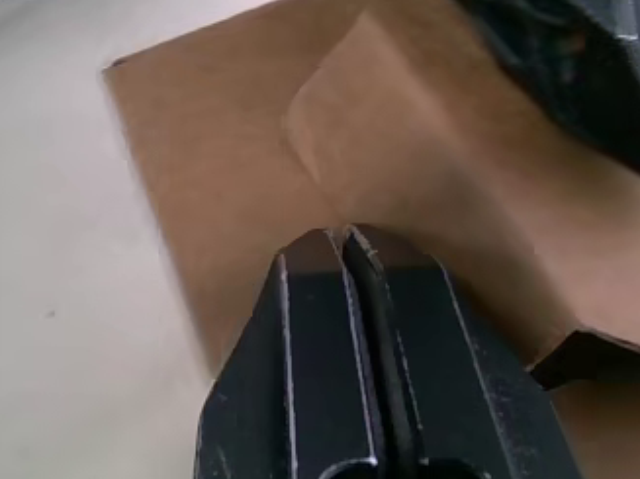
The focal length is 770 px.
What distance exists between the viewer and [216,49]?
12.3cm

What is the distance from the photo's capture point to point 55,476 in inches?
5.52

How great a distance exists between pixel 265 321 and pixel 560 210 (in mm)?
36

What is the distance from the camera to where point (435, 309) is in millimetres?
82

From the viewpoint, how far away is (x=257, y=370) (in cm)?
7.3

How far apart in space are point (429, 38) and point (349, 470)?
61 mm

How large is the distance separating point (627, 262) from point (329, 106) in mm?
43

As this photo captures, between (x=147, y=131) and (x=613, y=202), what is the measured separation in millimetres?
67

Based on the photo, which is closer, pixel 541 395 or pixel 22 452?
pixel 541 395

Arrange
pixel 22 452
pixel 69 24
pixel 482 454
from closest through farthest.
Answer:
1. pixel 482 454
2. pixel 22 452
3. pixel 69 24

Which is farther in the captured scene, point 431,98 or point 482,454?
point 431,98

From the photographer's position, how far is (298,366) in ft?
0.23

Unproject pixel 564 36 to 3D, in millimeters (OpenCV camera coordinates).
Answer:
(27, -22, 85)

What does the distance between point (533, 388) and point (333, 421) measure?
2.1 cm

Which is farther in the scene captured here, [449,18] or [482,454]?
[449,18]

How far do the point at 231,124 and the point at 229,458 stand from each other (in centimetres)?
6.4

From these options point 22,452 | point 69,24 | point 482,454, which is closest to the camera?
point 482,454

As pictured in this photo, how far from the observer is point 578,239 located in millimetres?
87

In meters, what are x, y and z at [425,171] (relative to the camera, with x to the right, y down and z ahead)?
(0.013, -0.008, 0.095)

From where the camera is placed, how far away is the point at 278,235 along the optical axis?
10.7cm

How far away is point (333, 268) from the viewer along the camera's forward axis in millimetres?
90

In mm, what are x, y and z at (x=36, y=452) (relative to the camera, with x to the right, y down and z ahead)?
(-53, 40, 143)

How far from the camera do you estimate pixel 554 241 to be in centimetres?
8.6
